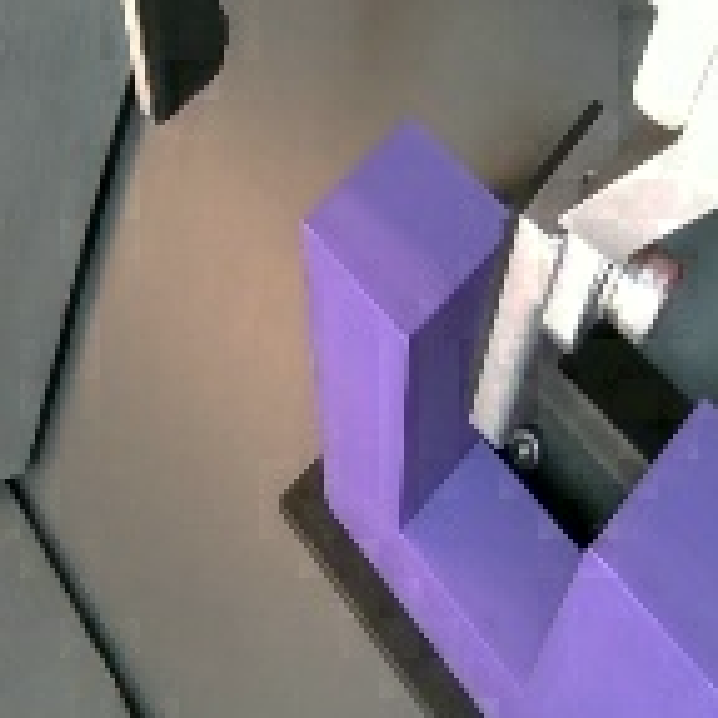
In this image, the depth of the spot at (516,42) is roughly 22.4 cm.
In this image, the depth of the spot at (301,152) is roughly 26.9 cm.
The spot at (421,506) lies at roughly 19.6 cm from the camera.
